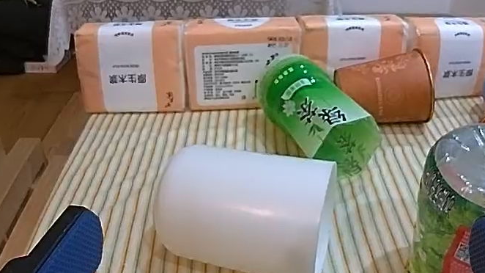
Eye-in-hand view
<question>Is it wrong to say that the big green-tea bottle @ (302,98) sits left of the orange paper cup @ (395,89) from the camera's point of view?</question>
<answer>No</answer>
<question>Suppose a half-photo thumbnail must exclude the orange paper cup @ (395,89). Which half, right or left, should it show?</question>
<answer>Left</answer>
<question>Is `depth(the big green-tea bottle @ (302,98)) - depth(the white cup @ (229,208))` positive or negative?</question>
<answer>Positive</answer>
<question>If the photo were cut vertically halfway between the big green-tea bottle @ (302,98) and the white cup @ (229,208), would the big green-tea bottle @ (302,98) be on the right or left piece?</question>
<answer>Right</answer>
